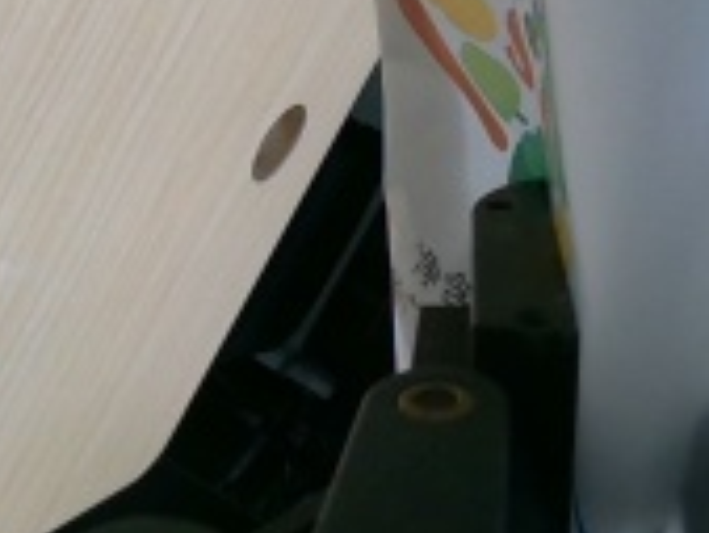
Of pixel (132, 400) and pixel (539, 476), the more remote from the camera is pixel (132, 400).
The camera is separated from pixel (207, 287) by 54.5 centimeters.
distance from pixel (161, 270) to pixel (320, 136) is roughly 14.6 centimeters
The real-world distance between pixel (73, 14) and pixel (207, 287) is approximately 26.3 centimeters.
